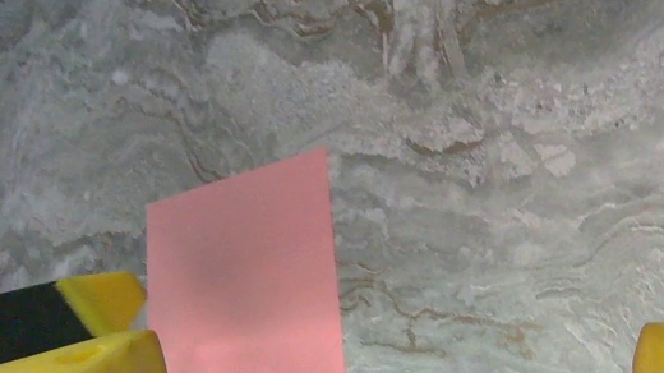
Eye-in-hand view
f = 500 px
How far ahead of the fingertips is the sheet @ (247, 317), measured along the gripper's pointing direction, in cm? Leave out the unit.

15.9

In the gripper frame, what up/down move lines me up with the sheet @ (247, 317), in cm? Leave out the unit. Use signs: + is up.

-13.7

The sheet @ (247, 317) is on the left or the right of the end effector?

left

